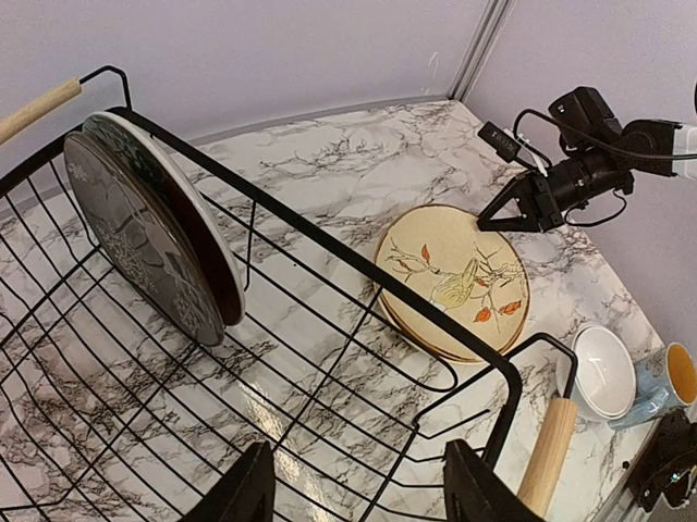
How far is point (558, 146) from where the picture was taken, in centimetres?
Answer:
59.8 cm
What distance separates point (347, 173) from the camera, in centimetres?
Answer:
51.1 cm
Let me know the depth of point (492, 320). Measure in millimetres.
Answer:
408 mm
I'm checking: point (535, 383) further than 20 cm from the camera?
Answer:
yes
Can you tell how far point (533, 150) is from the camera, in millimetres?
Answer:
380 mm
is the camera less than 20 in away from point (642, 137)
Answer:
yes
